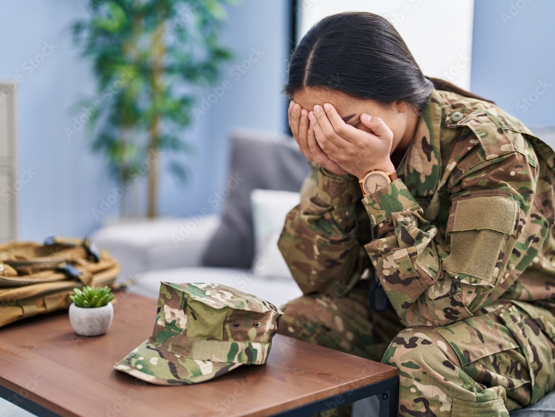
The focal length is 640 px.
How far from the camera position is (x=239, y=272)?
218 centimetres

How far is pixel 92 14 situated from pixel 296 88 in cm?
233

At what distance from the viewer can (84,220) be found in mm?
3339

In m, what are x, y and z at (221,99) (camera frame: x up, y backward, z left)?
(0.61, -3.52, 0.31)

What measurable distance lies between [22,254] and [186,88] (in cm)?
226

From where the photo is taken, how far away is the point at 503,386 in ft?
3.72

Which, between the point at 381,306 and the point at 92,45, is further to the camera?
the point at 92,45

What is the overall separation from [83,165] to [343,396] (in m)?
2.60

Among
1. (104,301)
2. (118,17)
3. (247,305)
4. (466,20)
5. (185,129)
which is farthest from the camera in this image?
(185,129)

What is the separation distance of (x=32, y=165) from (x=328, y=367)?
2437 millimetres

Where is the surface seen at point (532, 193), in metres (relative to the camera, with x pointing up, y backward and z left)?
(0.03, -1.14, -0.45)

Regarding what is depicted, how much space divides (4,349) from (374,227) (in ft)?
2.35

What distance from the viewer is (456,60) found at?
2.33 metres

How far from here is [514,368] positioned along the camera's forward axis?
3.83 ft

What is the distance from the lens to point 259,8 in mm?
3276

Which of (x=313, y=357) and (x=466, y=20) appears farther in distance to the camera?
(x=466, y=20)

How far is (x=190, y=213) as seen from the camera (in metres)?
3.73

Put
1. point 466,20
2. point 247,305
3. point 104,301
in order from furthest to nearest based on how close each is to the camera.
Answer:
1. point 466,20
2. point 104,301
3. point 247,305

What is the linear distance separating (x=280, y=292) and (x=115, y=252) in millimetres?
639

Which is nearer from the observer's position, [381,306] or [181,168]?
[381,306]

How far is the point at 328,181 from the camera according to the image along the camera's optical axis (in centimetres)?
130

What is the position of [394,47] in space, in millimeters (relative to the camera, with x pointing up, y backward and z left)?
(300, -1192, -219)

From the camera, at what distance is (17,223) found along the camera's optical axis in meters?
2.41
